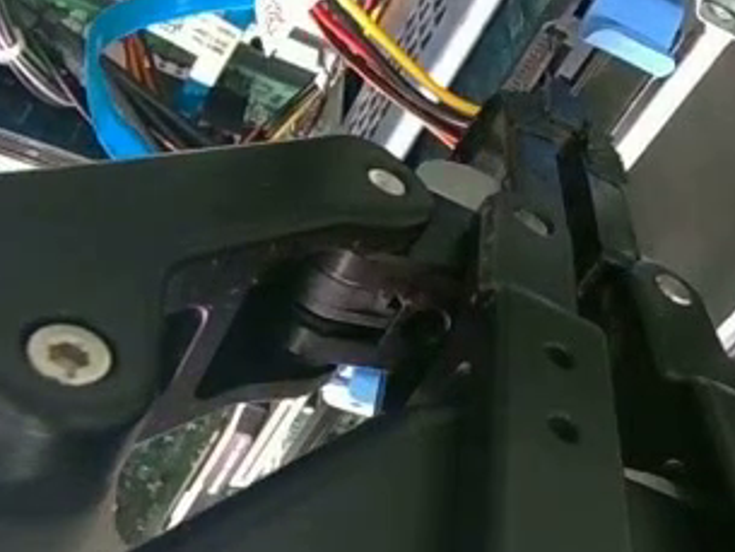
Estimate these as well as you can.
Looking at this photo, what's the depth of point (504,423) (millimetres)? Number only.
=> 78
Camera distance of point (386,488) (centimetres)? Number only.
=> 7.8
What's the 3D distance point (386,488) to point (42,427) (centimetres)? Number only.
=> 2.6
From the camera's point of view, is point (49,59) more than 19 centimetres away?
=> yes
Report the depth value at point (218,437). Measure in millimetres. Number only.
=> 357
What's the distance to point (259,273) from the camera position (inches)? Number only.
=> 3.9
